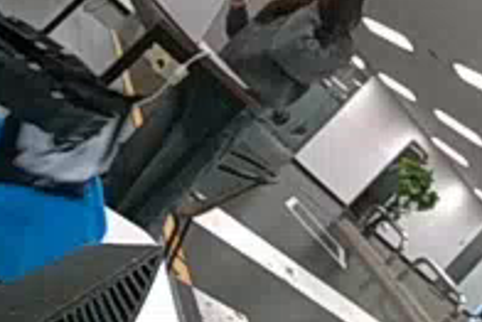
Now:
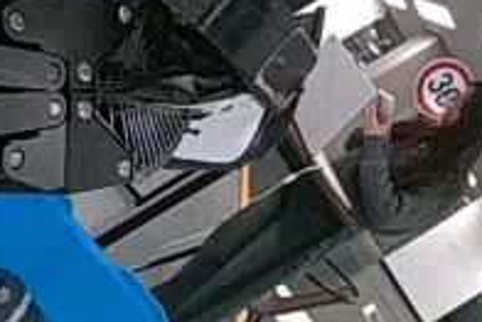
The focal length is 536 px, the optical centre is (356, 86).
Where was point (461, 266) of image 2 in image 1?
[367, 145]
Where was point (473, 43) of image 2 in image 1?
out of view
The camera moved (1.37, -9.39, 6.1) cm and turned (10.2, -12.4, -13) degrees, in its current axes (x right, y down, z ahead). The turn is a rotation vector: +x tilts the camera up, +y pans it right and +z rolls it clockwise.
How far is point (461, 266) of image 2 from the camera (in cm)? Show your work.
In image 1: (367, 145)
Lens distortion: small
Corrected for the turn = (367, 145) rotated by (-10.2, 12.4, 13) degrees = (461, 262)
Parallax in y = 262 − 266 = -4 px, too small to triangulate
Depth ≈ 867.7 cm
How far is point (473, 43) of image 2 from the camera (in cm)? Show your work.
In image 1: out of view, so can't triangulate
Depth ≈ 600.0 cm
